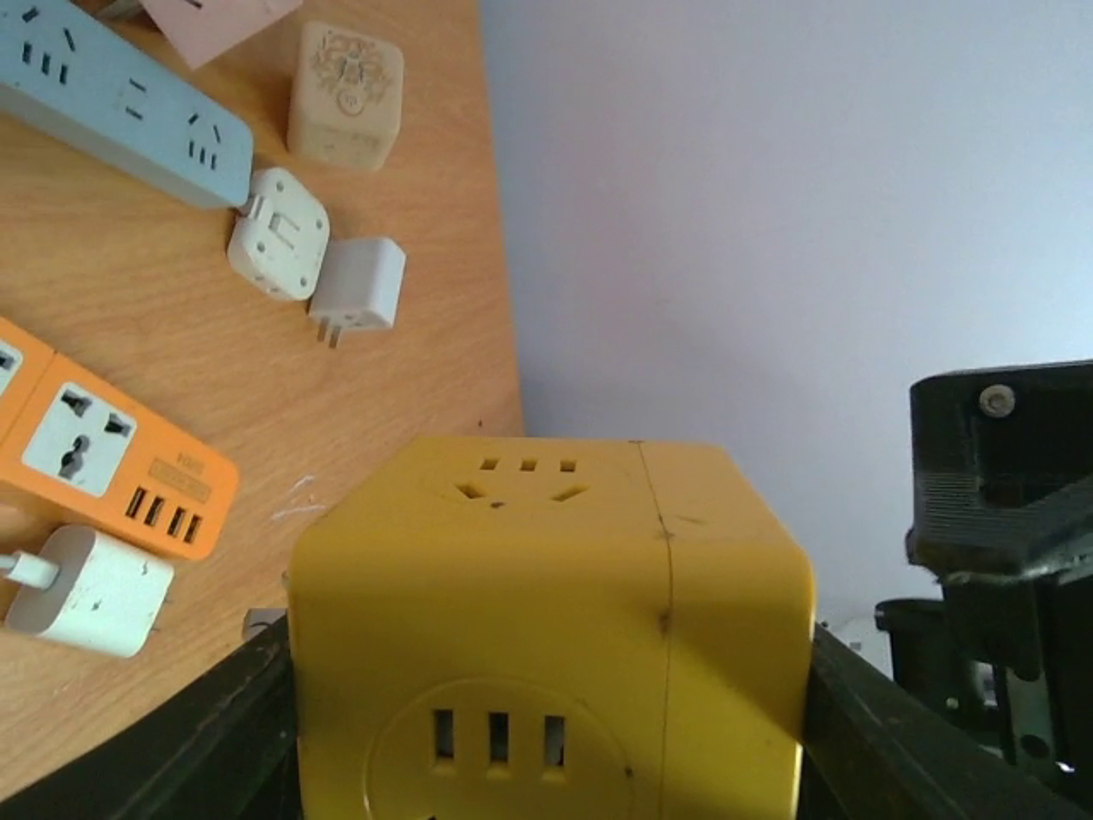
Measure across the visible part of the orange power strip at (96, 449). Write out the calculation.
True span ≈ 5.1 cm
Endpoints: (55, 517), (128, 398)
Span in pixels = sqrt((128 - 55)^2 + (517 - 398)^2) = 140 px
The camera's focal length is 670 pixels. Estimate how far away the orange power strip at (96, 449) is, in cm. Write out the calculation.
Depth = focal length * true span / span in pixels = 670 * 5.1 / 140 = 24.4 cm
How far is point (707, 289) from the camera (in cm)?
70.1
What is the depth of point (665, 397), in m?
0.749
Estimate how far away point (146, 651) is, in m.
0.305
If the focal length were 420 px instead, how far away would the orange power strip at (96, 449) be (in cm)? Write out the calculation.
Depth = focal length * true span / span in pixels = 420 * 5.1 / 140 = 15.3 cm
